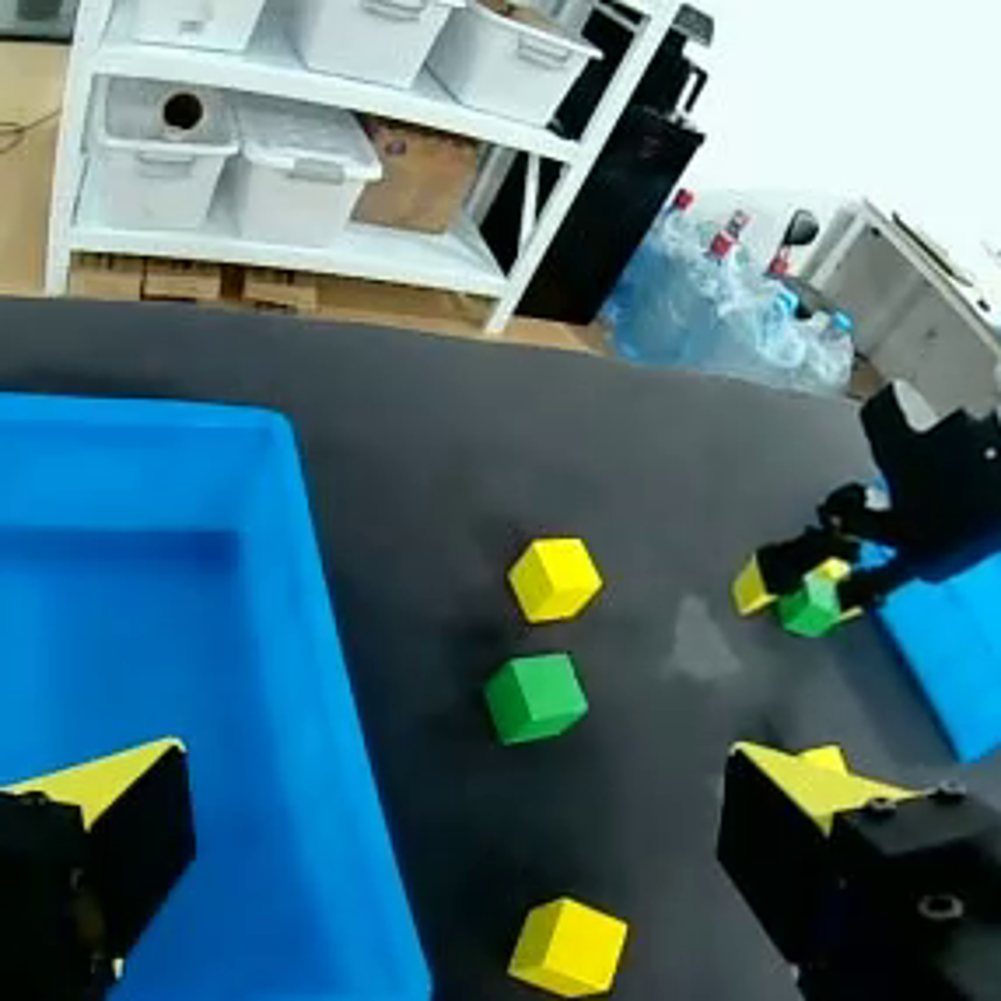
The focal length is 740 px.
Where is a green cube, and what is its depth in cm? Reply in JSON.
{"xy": [533, 694], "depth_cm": 30.4}
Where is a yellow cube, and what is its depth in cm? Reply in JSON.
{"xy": [572, 943], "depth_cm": 23.1}
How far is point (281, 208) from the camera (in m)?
1.493
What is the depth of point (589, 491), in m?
0.457
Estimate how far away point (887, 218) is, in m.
2.265
